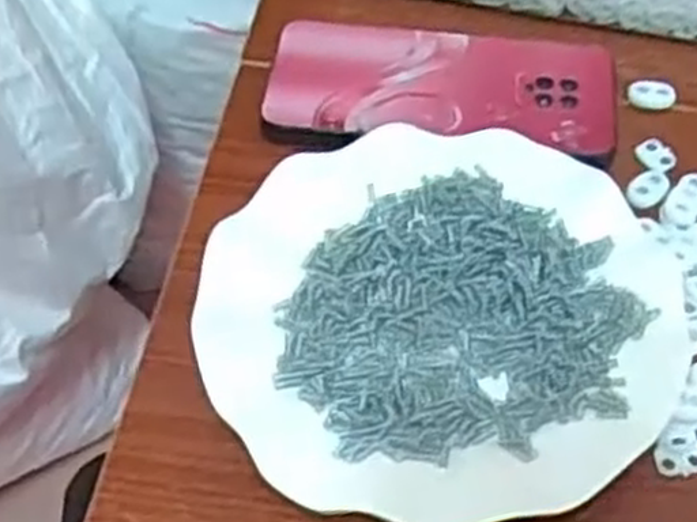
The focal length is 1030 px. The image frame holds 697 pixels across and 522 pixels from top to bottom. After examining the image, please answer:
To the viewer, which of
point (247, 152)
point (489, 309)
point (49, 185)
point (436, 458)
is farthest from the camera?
point (49, 185)

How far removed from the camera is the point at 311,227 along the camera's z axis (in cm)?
43.4

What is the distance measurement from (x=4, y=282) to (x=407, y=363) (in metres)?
0.417

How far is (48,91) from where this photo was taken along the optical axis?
711 millimetres

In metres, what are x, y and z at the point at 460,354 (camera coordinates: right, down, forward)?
(0.044, 0.037, 0.400)

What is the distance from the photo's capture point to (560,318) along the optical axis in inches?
15.81

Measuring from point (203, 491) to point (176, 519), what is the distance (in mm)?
14

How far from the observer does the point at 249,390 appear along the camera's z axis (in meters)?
0.379

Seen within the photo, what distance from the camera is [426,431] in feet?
1.233

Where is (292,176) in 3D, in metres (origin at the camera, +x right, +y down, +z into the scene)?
(-0.024, -0.036, 0.441)

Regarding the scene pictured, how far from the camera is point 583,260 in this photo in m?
0.417

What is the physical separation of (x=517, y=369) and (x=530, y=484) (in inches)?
2.07

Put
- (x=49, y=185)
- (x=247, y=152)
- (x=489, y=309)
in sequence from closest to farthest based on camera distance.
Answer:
1. (x=489, y=309)
2. (x=247, y=152)
3. (x=49, y=185)

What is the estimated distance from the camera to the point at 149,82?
0.827 meters

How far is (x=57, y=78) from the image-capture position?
72.2 centimetres

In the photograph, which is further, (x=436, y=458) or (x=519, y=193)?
(x=519, y=193)

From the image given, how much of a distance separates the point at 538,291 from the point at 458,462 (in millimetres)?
83

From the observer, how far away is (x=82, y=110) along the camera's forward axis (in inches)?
29.46

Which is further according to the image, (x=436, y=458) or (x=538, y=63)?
(x=538, y=63)

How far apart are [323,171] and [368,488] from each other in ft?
0.492

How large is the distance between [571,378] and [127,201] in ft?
1.541

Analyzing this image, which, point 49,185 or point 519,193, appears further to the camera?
point 49,185

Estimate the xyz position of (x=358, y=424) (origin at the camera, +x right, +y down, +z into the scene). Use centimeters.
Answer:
(0.4, 6.0, 37.6)
